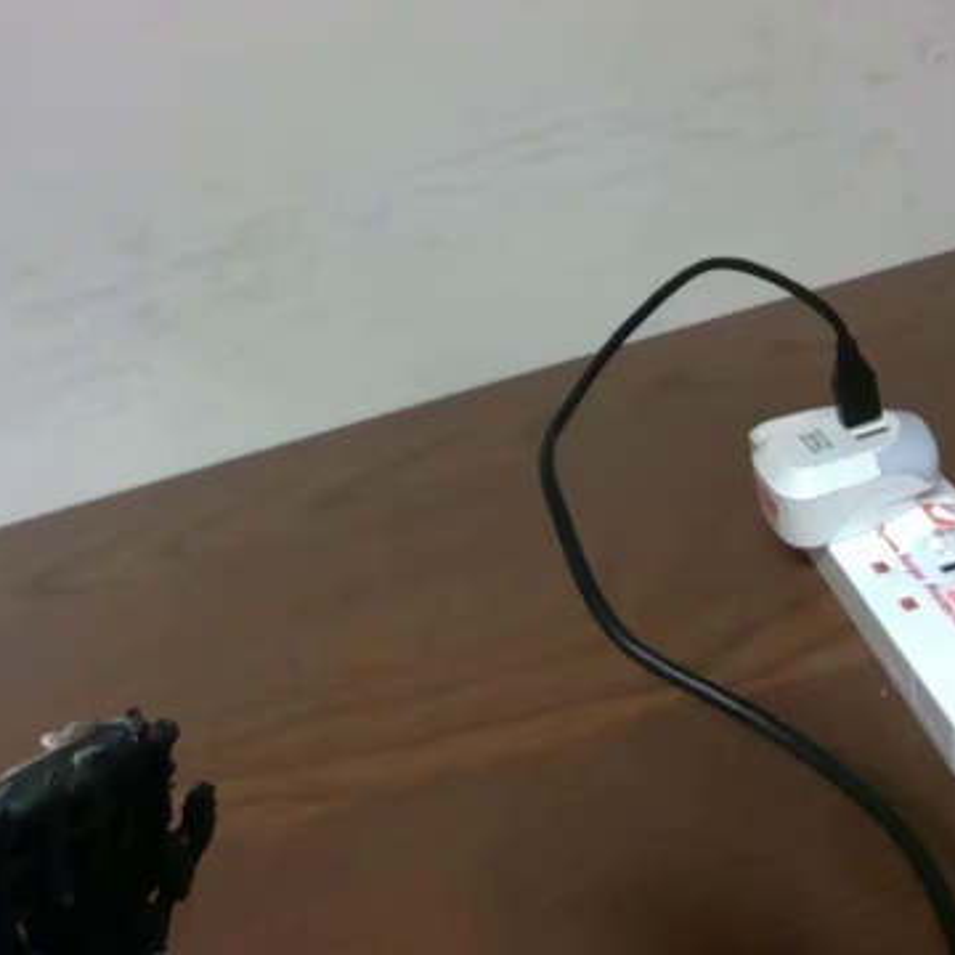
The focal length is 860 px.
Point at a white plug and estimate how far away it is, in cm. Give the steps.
Position in the image: (839, 476)
Edge pixels: (758, 492), (936, 448)
Span in pixels = √((936 − 758)² + (492 − 448)²) = 183 px
True span ≈ 7.2 cm
Depth = focal length × true span ÷ span in pixels = 860 × 7.2 ÷ 183 = 33.8 cm
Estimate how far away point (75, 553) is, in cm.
56.0
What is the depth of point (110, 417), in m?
0.60
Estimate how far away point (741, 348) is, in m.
0.57
